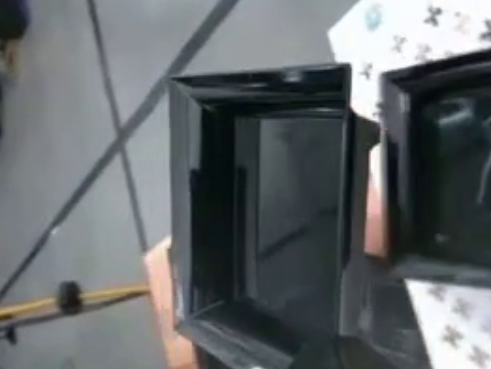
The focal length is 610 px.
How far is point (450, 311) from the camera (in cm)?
20.0
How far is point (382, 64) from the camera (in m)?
0.208
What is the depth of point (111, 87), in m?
2.828
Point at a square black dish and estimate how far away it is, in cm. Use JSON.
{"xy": [484, 108], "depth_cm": 16.4}
